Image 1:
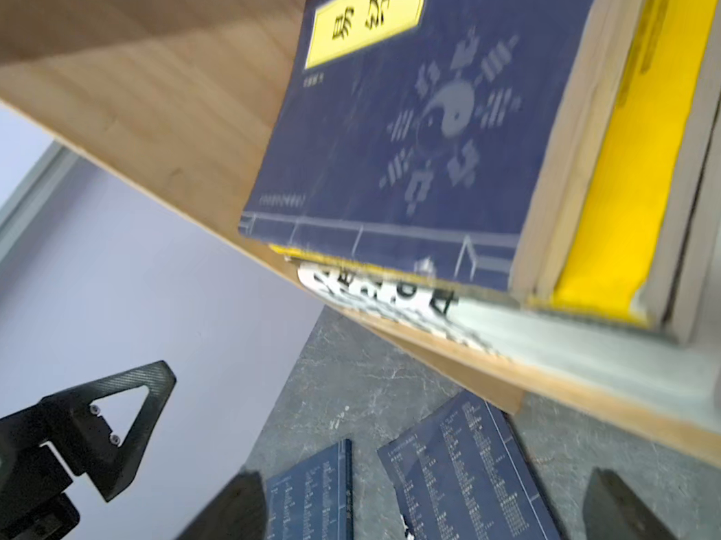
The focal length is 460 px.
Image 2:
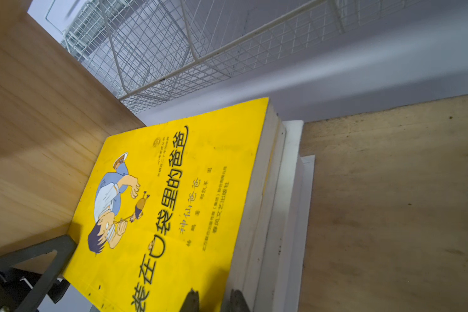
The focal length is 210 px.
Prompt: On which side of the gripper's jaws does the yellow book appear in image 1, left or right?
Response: Right.

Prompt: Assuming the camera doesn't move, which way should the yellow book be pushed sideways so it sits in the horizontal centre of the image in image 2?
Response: Right.

